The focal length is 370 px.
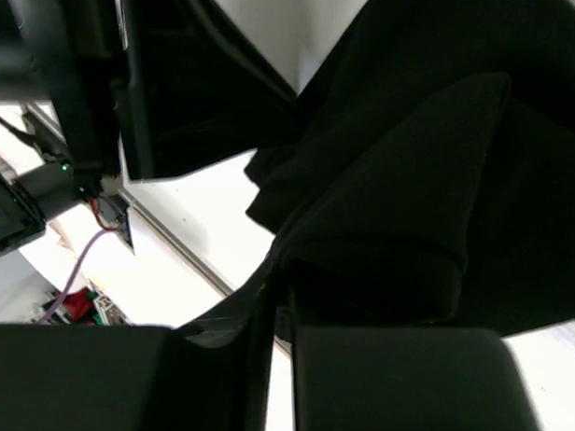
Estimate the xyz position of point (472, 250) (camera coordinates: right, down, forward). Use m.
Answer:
(0.080, 0.015, 0.155)

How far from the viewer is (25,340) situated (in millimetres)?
34

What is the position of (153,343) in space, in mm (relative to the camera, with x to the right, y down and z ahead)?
(-12, 12, 33)

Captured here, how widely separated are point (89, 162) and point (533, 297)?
182 mm

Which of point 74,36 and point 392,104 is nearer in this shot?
point 74,36

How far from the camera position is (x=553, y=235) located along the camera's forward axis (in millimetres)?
135

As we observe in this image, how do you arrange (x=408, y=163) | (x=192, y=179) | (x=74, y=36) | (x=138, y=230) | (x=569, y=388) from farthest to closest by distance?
(x=138, y=230), (x=192, y=179), (x=569, y=388), (x=408, y=163), (x=74, y=36)

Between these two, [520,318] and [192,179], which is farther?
[192,179]

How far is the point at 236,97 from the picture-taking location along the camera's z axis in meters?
0.148

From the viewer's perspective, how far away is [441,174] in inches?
4.66

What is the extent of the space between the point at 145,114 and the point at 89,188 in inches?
15.30

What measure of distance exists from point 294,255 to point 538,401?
19.0cm

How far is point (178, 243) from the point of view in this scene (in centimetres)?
40.7

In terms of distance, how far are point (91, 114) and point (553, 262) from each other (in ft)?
0.574

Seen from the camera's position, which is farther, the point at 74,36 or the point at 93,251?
the point at 93,251

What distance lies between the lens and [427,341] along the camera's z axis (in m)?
0.033

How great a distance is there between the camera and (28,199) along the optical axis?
415mm

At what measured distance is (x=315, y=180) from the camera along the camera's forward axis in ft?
0.617

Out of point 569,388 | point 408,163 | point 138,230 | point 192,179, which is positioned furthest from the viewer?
point 138,230

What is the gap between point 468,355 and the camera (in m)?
0.032

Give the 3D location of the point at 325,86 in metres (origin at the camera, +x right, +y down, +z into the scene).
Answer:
(0.018, -0.061, 0.173)

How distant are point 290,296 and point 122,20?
0.092 meters
